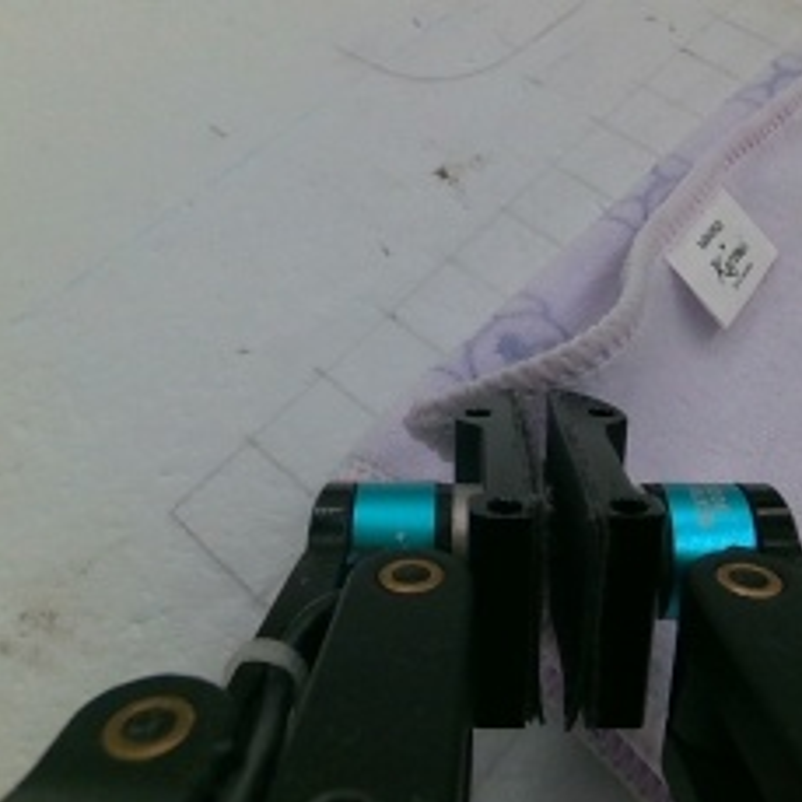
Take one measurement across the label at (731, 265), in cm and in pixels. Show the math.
Physical span ≈ 1.8 cm
Opposite edges: (695, 229), (755, 289)
Span in the image = √((755 − 695)² + (289 − 229)²) = 85 px
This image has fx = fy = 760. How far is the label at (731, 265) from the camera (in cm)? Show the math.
Distance = focal length × physical span / span in the image = 760 × 1.8 / 85 = 16.1 cm
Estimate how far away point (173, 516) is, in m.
0.136
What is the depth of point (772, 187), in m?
0.181
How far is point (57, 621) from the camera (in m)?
0.126
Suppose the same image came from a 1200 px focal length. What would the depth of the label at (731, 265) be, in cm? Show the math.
Distance = focal length × physical span / span in the image = 1200 × 1.8 / 85 = 25.4 cm
